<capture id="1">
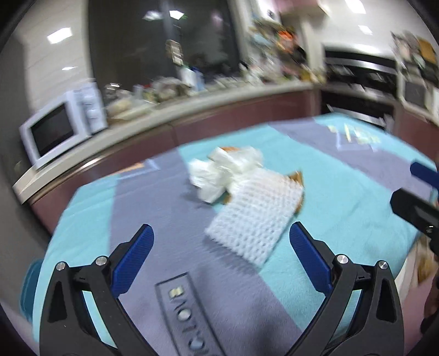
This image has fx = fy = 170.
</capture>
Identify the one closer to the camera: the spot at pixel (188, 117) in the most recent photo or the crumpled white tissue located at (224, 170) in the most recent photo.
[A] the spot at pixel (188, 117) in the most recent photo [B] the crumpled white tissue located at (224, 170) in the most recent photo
B
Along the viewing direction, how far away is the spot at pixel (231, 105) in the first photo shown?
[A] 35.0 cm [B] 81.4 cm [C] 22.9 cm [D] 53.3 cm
B
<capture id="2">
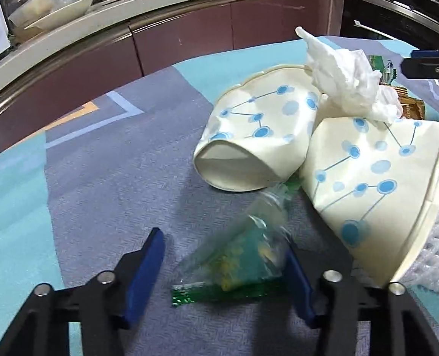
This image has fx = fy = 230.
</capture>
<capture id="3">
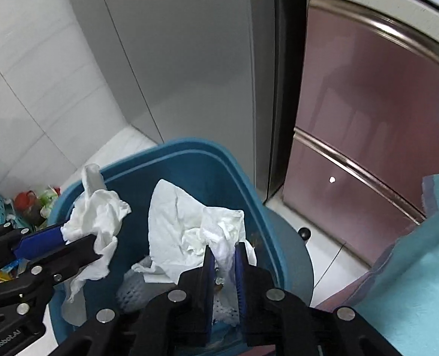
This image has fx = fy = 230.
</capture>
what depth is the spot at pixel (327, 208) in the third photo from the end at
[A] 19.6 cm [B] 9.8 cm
A
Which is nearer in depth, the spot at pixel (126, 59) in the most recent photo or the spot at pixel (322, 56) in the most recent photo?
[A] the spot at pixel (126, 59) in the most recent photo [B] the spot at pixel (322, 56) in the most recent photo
B
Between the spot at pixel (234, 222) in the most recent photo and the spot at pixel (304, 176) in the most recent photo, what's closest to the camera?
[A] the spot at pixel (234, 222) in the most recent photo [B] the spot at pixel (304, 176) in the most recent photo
A
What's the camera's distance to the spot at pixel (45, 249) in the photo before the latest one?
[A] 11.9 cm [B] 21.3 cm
A
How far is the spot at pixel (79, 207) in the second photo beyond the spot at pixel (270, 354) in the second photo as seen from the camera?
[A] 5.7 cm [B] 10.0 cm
A
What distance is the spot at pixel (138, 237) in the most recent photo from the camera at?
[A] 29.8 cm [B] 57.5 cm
A
